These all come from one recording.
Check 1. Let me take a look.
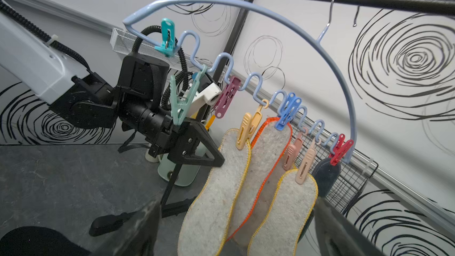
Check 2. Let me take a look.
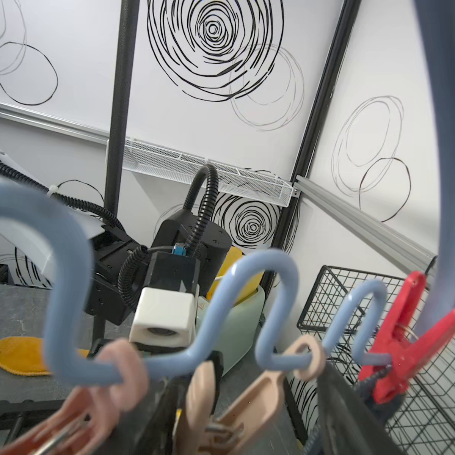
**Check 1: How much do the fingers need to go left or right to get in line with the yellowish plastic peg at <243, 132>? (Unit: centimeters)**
right: 0.7 centimetres

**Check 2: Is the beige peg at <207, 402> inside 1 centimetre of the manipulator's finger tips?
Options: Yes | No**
No

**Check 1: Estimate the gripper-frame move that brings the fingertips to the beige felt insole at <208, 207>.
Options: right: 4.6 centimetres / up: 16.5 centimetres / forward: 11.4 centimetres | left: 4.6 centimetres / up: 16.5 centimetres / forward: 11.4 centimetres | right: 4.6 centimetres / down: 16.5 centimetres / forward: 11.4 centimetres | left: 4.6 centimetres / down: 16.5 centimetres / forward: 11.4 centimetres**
left: 4.6 centimetres / down: 16.5 centimetres / forward: 11.4 centimetres

